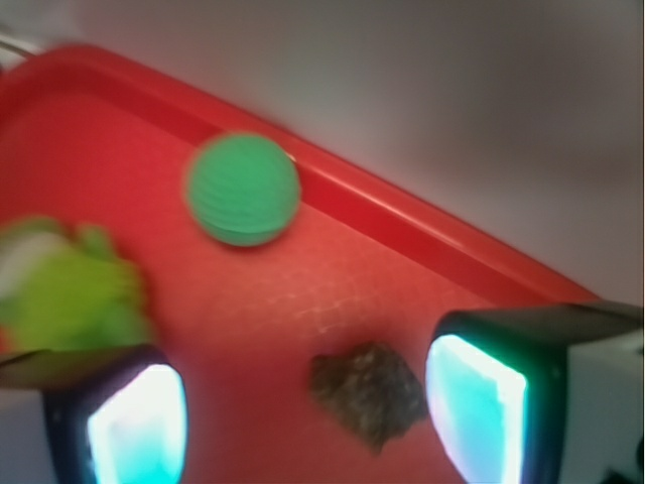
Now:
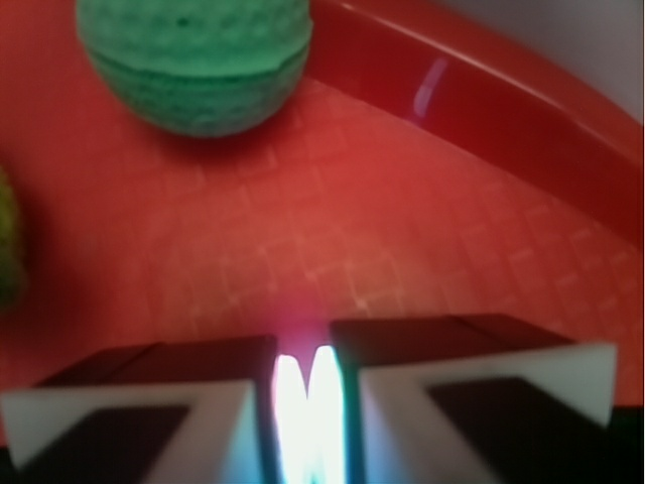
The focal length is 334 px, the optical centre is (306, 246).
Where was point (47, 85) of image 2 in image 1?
[150, 205]
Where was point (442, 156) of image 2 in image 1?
[371, 249]
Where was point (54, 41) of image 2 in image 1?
[151, 177]
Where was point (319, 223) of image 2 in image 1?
[305, 286]
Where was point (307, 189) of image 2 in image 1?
[298, 268]
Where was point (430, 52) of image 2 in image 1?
[360, 201]
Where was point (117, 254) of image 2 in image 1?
[197, 303]
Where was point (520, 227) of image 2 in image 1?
[413, 287]
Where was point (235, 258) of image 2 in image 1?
[260, 305]
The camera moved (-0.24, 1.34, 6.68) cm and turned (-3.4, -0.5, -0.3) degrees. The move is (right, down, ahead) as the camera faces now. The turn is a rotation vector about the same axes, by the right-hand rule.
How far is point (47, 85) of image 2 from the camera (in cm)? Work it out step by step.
Same point in image 1: (150, 205)
Lens distortion: too large to triangulate
Estimated depth ≈ 7.7 cm
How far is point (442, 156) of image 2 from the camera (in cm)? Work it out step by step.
Same point in image 1: (371, 249)
Lens distortion: small
Without the rotation = (371, 249) rotated by (3.4, 0.5, 0.3) degrees = (374, 230)
Parallax in y = 230 - 156 = 74 px
Pixels from centre = 230 - 246 = -16 px
Depth = (focal length * move down - pixels from centre * move ahead) / parallax = (334 * 1.34 - (-16) * 6.68) / 74 = (447.56 - (-106.88)) / 74 = 554.44 / 74 = 7.5 cm
